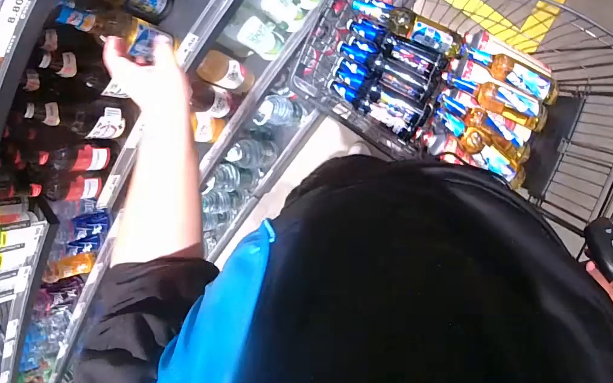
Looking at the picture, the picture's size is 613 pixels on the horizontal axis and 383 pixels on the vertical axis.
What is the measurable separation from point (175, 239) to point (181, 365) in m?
0.232

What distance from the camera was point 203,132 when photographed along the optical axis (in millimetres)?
961

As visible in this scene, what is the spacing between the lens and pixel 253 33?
2.729 feet

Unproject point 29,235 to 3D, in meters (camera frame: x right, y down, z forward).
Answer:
(-0.574, 0.090, 0.611)

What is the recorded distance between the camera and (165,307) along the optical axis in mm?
259

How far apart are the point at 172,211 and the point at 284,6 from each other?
26.29 inches

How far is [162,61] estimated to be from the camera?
429 mm

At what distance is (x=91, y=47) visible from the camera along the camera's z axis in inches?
22.22

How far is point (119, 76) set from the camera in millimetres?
438

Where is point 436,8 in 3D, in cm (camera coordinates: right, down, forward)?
(71.8, -98.5, 174.3)

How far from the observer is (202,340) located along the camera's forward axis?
0.213 metres

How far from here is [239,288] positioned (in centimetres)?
25.6

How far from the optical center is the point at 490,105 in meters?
0.807

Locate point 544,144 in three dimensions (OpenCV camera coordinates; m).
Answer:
(0.581, -0.117, 0.762)
